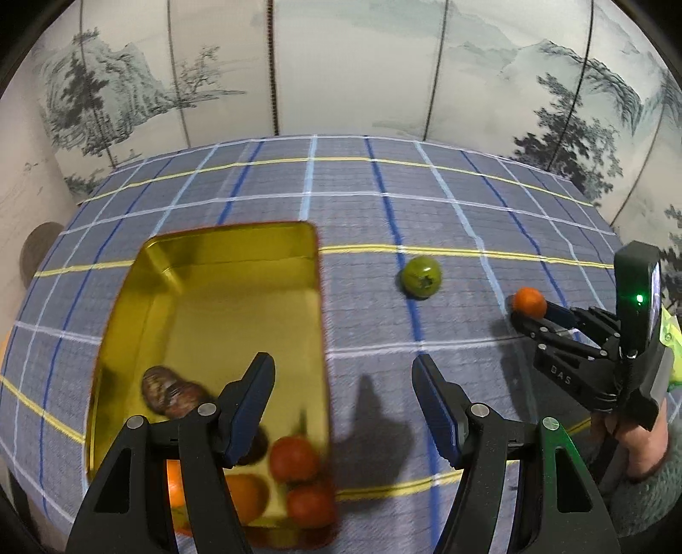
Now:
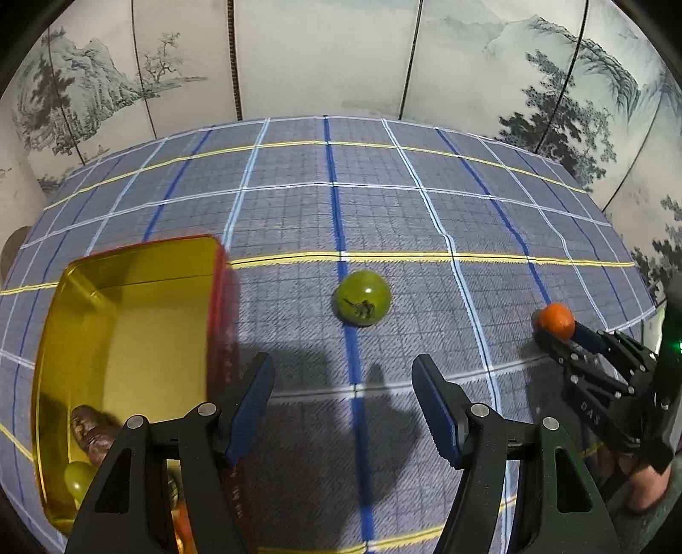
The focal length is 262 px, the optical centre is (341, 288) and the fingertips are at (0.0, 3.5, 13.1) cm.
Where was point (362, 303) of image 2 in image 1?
[425, 277]
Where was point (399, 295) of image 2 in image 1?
[444, 279]
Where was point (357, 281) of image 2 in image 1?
[418, 262]
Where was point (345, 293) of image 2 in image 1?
[410, 270]
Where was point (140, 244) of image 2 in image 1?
[225, 227]
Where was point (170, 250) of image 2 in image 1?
[264, 233]
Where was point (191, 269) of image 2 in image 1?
[276, 251]
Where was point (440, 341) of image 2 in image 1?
[477, 313]
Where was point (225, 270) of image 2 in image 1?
[317, 251]
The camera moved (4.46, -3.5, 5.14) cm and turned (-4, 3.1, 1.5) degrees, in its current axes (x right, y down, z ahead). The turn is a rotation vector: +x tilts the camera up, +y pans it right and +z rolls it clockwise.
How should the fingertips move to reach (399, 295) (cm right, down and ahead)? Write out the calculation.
Same point in image 1: (444, 279)
Lens distortion: small
With the camera's turn undone = (444, 279) rotated by (4, -3.1, -1.5) degrees = (428, 258)
Shift in y = 258 - 295 = -37 px
Pixels from centre = 258 - 288 = -30 px
Depth = (focal length · move down - pixels from centre · move ahead) / shift = (262 · (-3.5) - (-30) · 5.14) / (-37) = (-917 - (-154.2)) / (-37) = -762.8 / (-37) = 20.6 cm
Right of the camera = (x - centre x) · depth / focal length = (399 - 341) · 20.6 / 262 = 4.6 cm
Down from the camera = (y - centre y) · depth / focal length = (295 - 288) · 20.6 / 262 = 0.6 cm
From the fingertips = (right, down, depth) - fingertips = (4.6, 0.6, 20.6) - (0.0, 3.5, 13.1) = (4.6, -2.9, 7.5) cm
Between the fingers? no
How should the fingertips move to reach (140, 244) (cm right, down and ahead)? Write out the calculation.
Same point in image 1: (225, 227)
Lens distortion: too large to triangulate
Depth by eye ≈ 15.0 cm
Right of the camera ≈ -14.8 cm
Down from the camera ≈ -3.2 cm
From the fingertips = (right, down, depth) - fingertips = (-14.8, -3.2, 15.0) - (0.0, 3.5, 13.1) = (-14.8, -6.7, 1.9) cm
Between the fingers? no
